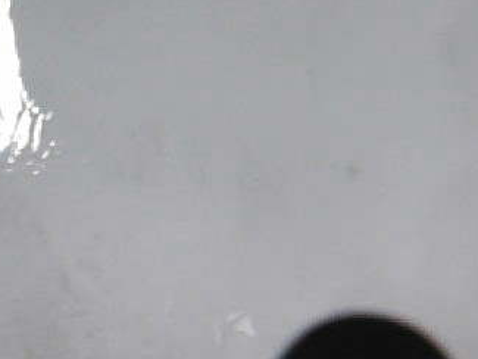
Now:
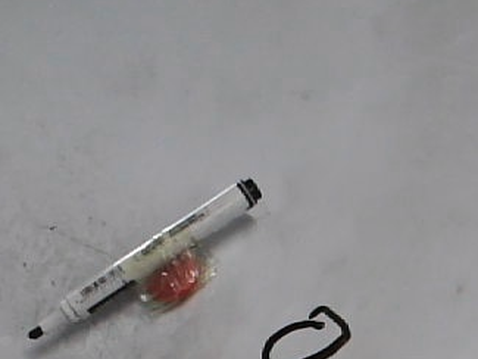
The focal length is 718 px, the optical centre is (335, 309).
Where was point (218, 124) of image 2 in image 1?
[243, 221]
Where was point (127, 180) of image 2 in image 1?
[139, 310]
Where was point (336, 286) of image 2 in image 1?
out of view
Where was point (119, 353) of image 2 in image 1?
out of view
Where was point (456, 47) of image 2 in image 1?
out of view
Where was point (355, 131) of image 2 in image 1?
[425, 229]
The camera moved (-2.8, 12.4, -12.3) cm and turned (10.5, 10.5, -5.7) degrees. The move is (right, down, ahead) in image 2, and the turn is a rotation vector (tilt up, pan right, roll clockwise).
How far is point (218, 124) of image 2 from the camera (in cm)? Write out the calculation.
Match in image 1: (243, 221)
Lens distortion: small
Corrected for the turn = (243, 221) rotated by (-10.5, -10.5, 5.7) degrees = (108, 337)
Disparity in y = 337 - 124 = 213 px
Pixels from centre = 337 - 309 = 28 px
Depth = (focal length * move down - pixels from centre * move ahead) / disparity = (718 * 12.4 - 28 * (-12.3)) / 213 = (8903.2 - (-344.4)) / 213 = 9247.6 / 213 = 43.4 cm
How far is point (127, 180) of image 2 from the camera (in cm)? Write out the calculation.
Match in image 1: (139, 310)
Lens distortion: small
Corrected for the turn = (139, 310) rotated by (-10.5, -10.5, 5.7) degrees = (-22, 420)
Disparity in y = 420 - 180 = 240 px
Pixels from centre = 420 - 309 = 111 px
Depth = (focal length * move down - pixels from centre * move ahead) / disparity = (718 * 12.4 - 111 * (-12.3)) / 240 = (8903.2 - (-1365.3)) / 240 = 10268.5 / 240 = 42.8 cm
